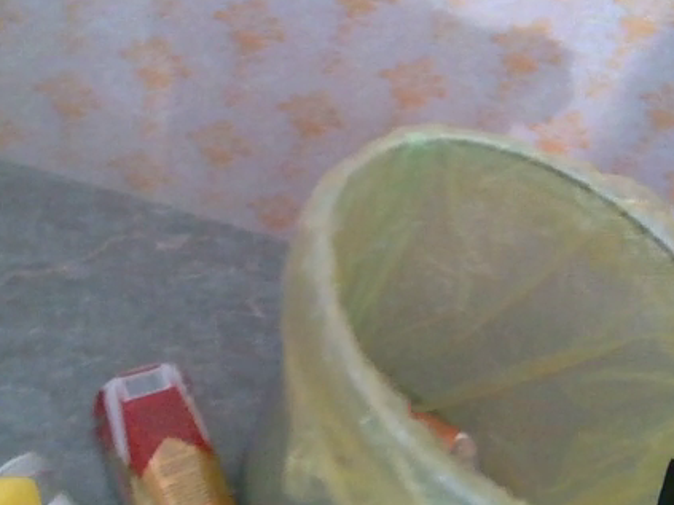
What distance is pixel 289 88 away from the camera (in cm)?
54.8

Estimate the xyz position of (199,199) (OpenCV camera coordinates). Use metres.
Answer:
(-0.141, -0.054, 0.647)

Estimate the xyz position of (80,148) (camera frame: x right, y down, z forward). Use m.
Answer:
(-0.250, -0.101, 0.611)

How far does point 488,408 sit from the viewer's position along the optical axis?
524 millimetres

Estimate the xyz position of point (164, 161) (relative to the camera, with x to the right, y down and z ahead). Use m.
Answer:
(-0.168, -0.089, 0.614)

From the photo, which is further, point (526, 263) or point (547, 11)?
point (547, 11)

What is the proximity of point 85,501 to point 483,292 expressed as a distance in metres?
0.329

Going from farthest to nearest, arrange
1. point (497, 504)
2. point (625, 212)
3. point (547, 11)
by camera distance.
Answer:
point (547, 11) → point (625, 212) → point (497, 504)

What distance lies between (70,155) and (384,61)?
0.322 m

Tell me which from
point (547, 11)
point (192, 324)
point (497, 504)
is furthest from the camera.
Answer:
point (192, 324)

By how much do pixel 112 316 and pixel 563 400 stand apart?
0.379 meters

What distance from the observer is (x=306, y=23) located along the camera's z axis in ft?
1.652

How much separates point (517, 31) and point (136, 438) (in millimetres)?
417

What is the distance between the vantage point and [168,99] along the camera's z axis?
1.854 ft

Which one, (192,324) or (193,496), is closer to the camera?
(193,496)

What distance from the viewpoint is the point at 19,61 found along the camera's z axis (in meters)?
0.547

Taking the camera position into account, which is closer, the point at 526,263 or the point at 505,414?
the point at 526,263

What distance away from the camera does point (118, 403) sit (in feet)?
1.423

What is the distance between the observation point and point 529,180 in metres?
0.415

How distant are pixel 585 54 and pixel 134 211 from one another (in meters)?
0.442

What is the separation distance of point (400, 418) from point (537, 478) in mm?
278

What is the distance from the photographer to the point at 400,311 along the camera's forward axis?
1.648ft

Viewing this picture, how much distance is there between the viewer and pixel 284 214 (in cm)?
65.1
